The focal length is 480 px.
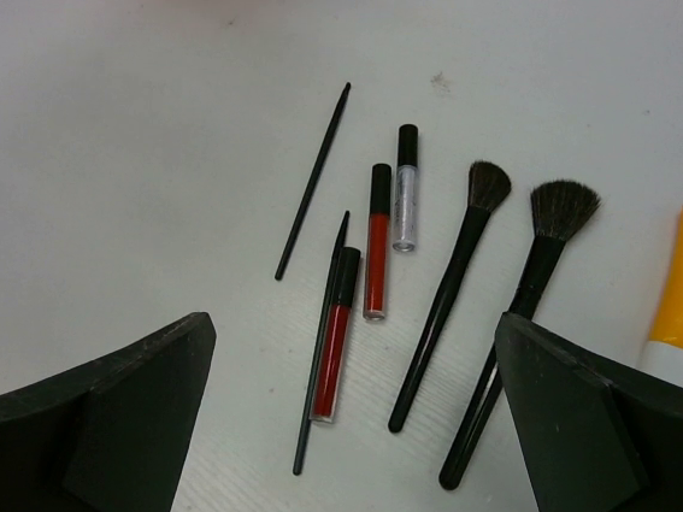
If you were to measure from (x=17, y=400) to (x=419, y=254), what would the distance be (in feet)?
0.782

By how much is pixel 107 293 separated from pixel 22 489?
10.79 inches

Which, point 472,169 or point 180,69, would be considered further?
point 180,69

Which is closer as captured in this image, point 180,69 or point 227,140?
point 227,140

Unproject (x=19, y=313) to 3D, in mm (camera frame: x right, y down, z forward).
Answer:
(-218, 39, 322)

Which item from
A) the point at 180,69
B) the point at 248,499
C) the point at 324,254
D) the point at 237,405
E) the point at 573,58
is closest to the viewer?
the point at 248,499

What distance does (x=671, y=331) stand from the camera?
0.238m

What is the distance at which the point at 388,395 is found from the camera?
0.263 m

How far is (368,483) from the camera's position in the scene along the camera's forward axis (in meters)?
0.246

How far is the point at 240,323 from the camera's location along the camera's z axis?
29.4cm

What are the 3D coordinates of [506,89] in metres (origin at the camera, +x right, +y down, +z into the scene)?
(0.117, -0.118, 0.334)

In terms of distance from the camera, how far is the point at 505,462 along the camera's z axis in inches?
9.45

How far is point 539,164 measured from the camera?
0.306 m

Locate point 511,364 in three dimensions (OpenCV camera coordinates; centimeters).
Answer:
(4.8, 3.0, 13.1)

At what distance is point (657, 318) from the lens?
0.816ft

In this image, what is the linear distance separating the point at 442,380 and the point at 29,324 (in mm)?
271

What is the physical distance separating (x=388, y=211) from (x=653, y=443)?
23.9 centimetres

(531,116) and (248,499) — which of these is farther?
(531,116)

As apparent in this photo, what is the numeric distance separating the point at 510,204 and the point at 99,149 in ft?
1.011

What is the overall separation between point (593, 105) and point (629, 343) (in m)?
0.164

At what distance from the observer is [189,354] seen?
13.0cm

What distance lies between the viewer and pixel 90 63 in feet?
1.358

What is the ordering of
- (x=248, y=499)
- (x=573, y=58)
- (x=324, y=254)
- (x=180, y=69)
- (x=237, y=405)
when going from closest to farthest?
(x=248, y=499), (x=237, y=405), (x=324, y=254), (x=573, y=58), (x=180, y=69)
